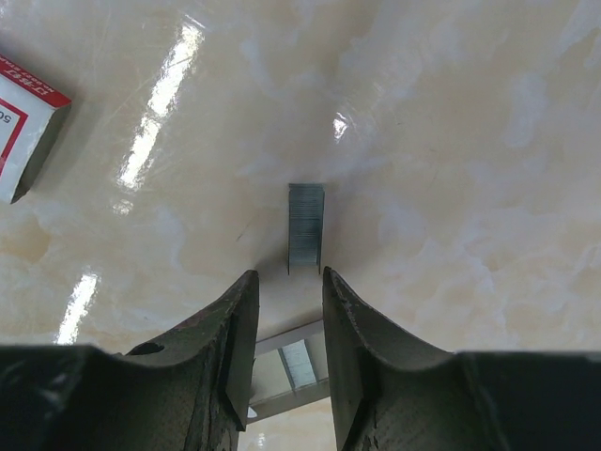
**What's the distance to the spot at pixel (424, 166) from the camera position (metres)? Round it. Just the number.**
0.13

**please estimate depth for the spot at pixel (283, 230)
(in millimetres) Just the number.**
143

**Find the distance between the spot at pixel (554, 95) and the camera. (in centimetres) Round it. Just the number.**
13

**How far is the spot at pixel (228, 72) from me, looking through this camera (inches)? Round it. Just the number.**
5

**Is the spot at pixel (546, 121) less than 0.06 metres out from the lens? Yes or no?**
No

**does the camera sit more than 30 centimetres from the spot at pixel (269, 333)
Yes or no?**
No

